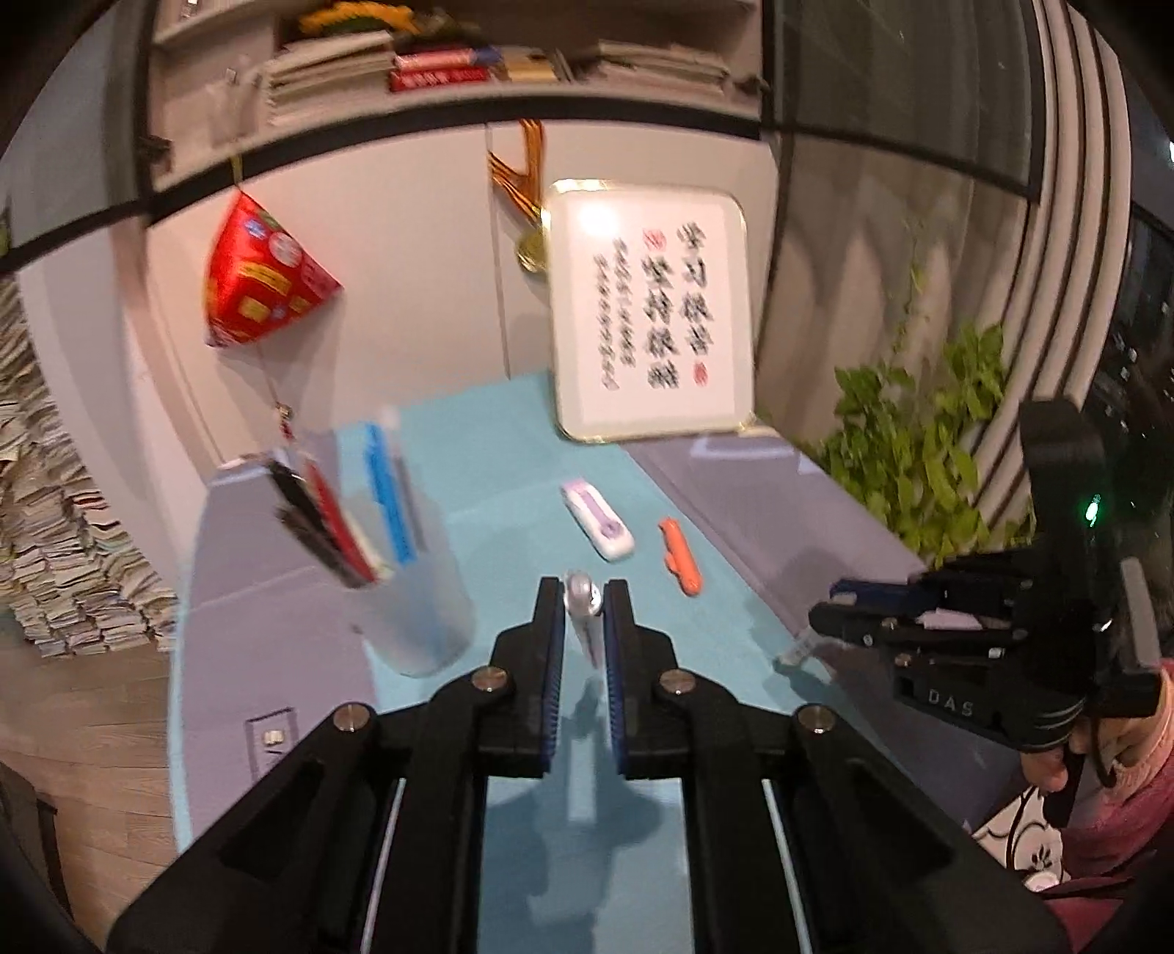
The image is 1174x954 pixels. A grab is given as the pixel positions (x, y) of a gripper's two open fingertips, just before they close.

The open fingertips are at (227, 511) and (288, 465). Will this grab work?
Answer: No

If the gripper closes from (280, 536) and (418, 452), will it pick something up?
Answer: Yes

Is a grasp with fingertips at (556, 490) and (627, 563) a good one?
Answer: Yes

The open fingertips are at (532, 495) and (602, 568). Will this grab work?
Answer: No

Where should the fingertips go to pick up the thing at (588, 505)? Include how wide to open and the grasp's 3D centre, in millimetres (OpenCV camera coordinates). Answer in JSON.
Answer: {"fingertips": [[566, 531], [620, 511]], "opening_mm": 45, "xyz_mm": [3, 31, 334]}

